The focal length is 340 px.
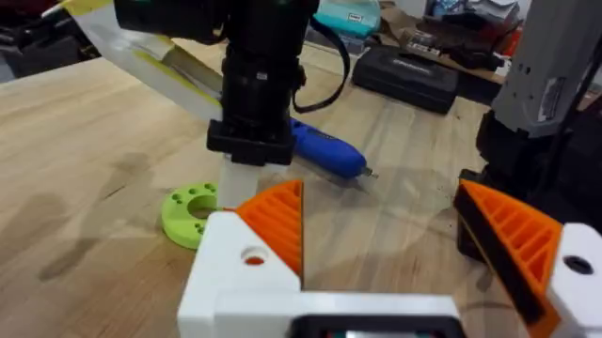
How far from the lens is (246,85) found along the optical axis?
0.811ft

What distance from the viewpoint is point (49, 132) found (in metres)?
0.445

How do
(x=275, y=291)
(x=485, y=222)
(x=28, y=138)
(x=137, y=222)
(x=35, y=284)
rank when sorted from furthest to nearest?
(x=28, y=138)
(x=137, y=222)
(x=35, y=284)
(x=485, y=222)
(x=275, y=291)

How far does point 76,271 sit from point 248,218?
0.251 m

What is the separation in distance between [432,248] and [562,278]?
0.318 meters

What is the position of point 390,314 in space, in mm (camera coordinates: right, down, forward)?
(23, 35, 84)

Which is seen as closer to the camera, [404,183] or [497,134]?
[497,134]

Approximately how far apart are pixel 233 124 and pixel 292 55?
68 mm

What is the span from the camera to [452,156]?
1.966 ft

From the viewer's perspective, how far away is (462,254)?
0.404 meters

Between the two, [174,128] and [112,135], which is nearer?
[112,135]

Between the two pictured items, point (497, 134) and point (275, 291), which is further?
point (497, 134)

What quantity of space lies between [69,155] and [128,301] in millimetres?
230

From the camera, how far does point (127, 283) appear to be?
297mm

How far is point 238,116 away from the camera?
10.35 inches

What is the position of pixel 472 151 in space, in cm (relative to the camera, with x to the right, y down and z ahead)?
(32.1, -3.8, 63.0)

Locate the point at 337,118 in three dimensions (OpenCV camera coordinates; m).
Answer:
(0.073, -0.100, 0.638)

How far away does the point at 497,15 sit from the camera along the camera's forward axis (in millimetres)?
1313

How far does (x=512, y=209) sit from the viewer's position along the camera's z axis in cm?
13.8

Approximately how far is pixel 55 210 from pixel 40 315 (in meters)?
0.119

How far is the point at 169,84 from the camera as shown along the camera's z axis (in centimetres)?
24.8

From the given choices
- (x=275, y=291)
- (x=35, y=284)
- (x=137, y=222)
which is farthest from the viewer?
(x=137, y=222)

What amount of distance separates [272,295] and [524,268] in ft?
0.277
